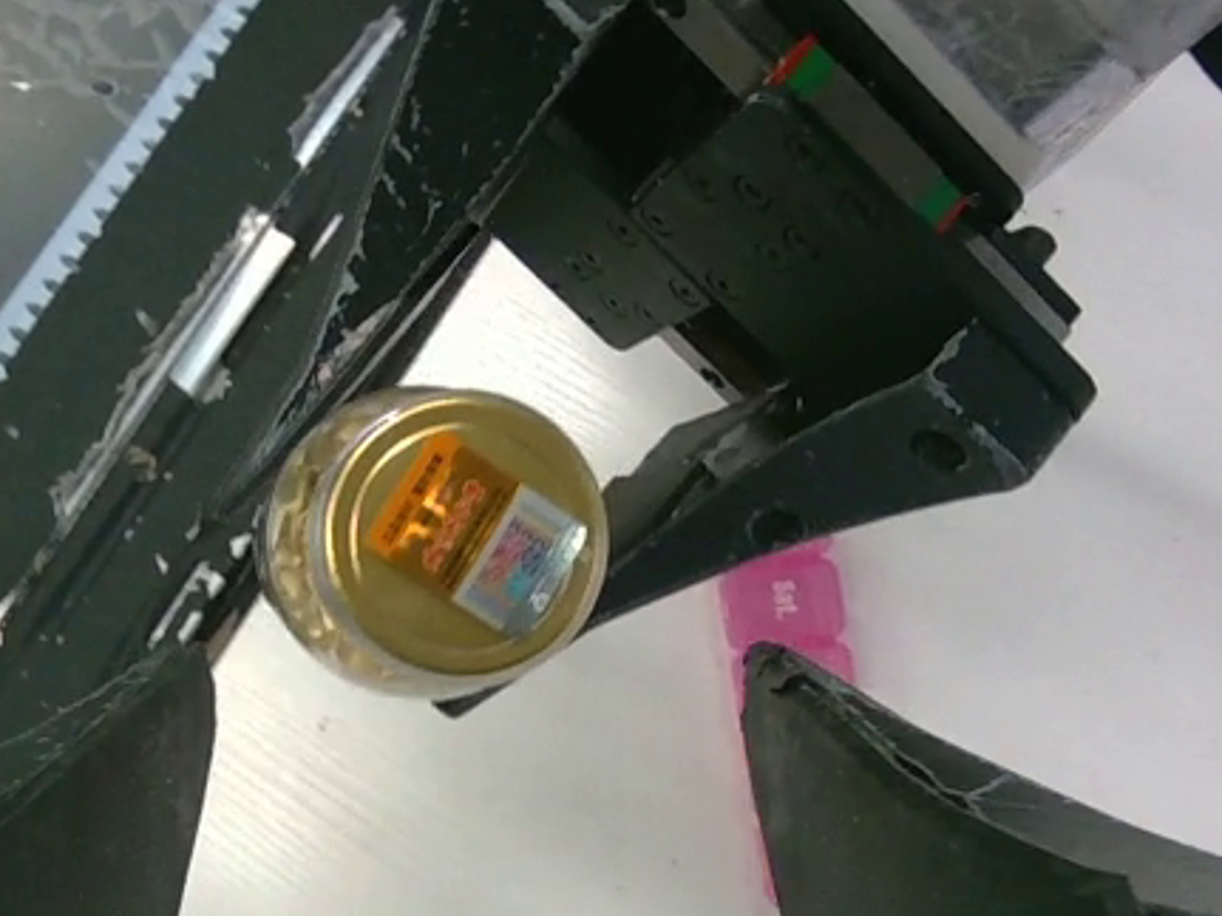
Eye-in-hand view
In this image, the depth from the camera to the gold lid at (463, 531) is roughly 14.3 centimetres.
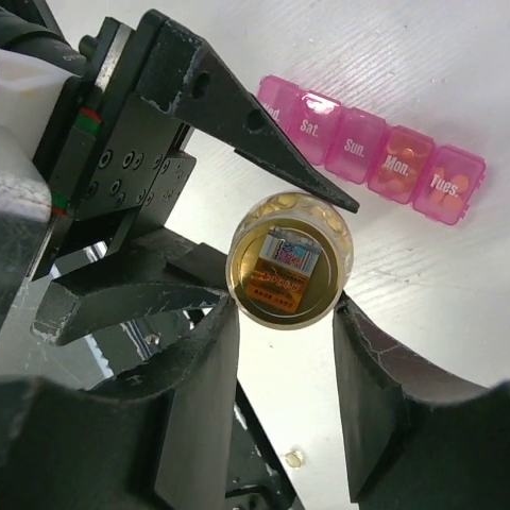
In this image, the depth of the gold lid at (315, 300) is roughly 13.6 centimetres.
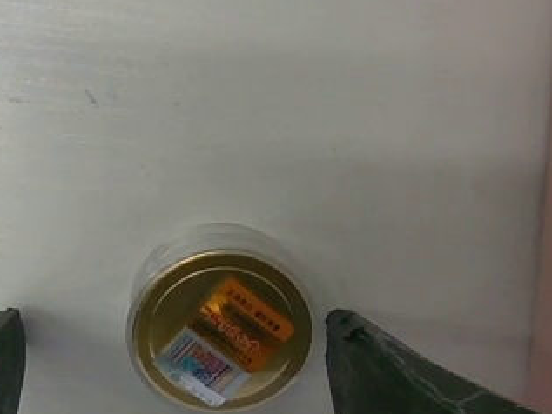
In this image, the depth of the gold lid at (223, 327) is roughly 13.6 centimetres.
